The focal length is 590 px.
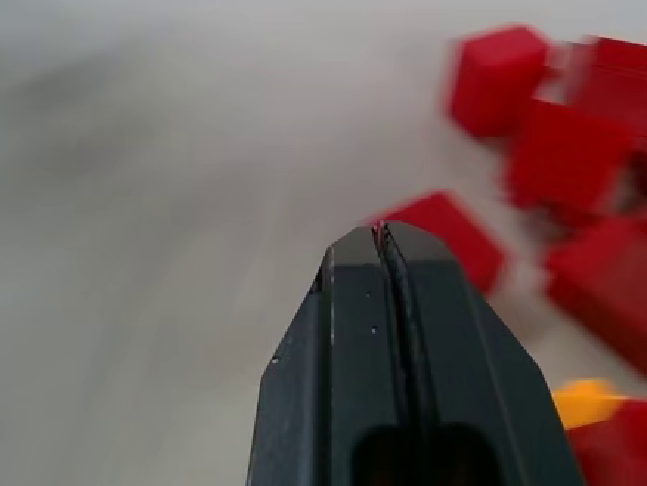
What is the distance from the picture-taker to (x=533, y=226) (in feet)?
0.600

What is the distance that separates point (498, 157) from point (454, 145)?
0.053ft

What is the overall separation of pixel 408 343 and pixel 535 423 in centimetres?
1.5

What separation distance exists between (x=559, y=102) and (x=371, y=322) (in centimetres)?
14.0

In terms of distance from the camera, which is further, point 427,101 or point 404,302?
point 427,101

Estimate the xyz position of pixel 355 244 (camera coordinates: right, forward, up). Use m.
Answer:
(0.005, 0.084, 0.000)

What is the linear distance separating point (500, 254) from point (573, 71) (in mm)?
75

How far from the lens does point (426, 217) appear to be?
165 mm

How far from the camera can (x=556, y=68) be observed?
0.646 ft

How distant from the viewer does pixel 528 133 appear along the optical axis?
177mm

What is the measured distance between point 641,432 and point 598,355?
59 millimetres

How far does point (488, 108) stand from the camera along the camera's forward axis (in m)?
0.198

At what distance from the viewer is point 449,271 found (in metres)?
0.073

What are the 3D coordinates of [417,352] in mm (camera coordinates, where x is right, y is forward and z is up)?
(10, 63, -12)

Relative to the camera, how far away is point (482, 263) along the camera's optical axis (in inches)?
6.15

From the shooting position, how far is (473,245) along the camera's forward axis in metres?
0.159

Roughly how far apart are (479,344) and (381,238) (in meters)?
0.027

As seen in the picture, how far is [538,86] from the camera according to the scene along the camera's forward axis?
0.197m

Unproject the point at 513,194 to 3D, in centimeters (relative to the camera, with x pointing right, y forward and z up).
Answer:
(6.2, 18.6, 1.6)
